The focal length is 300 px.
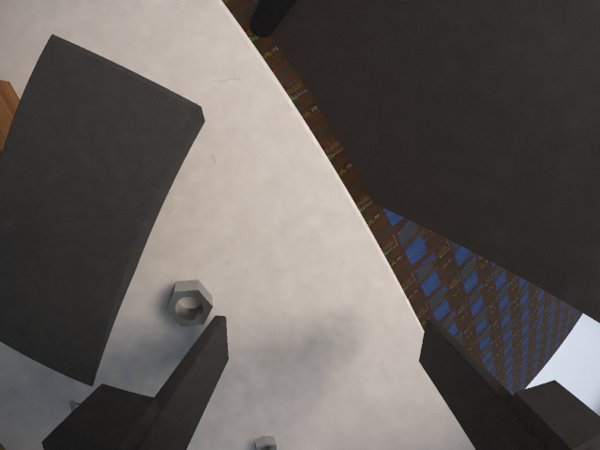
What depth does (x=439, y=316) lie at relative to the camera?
1545 millimetres

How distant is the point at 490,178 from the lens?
47.3 cm

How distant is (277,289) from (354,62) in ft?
2.107

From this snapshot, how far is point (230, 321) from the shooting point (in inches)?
4.81

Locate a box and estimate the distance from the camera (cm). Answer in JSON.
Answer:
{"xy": [82, 200], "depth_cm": 3.8}

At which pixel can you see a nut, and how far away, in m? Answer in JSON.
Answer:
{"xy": [189, 313], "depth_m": 0.111}

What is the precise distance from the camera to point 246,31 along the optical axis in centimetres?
84.4

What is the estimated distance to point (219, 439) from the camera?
0.476 ft

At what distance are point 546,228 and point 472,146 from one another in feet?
0.653

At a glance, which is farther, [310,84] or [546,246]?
[310,84]

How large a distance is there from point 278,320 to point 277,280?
0.80 inches

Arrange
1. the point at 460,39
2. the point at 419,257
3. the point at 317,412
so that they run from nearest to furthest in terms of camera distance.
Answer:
the point at 317,412, the point at 460,39, the point at 419,257

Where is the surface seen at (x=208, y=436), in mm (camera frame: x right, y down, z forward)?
(-54, 126, 142)

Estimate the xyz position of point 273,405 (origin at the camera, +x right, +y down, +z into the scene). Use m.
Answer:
(-0.015, 0.101, 0.147)

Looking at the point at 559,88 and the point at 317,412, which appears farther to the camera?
the point at 559,88

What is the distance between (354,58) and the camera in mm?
598

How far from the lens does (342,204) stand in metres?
0.121

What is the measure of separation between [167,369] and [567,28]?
0.446 meters

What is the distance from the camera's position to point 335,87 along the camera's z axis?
78.4 cm
